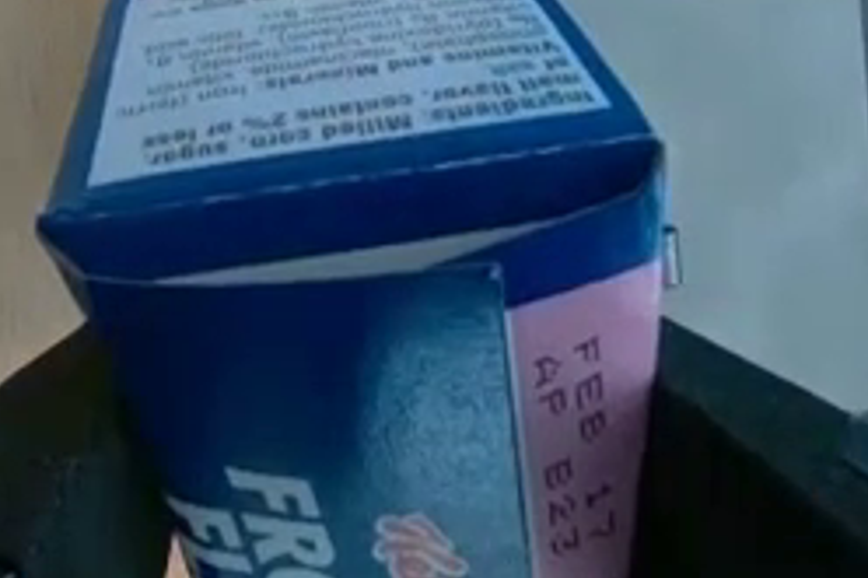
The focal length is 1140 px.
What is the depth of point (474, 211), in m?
0.07
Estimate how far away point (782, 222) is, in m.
1.64
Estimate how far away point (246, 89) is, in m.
0.09
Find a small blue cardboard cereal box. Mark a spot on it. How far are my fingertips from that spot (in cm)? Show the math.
Where the fingertips would meet: at (382, 325), depth ≈ 10.9 cm
Small blue cardboard cereal box: at (358, 215), depth ≈ 7.5 cm
Ahead = object depth − fingertip depth = 7.5 − 10.9 = -3.4 cm
Right of the fingertips ≈ -0.5 cm
Down from the fingertips ≈ -1.3 cm
Total distance = √(ahead² + right² + down²) = √((-3.4)² + (-0.5)² + (-1.3)²) = 3.7 cm
